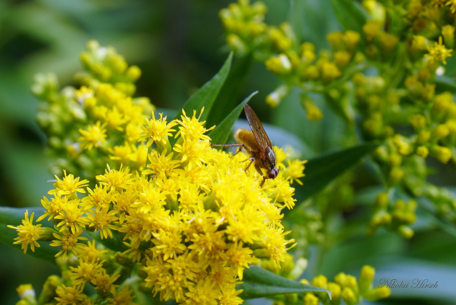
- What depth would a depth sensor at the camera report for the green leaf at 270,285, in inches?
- 2.5 in
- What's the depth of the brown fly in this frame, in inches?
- 2.8 in
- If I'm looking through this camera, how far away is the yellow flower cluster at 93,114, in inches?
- 3.1 in
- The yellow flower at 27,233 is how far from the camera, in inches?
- 2.4 in
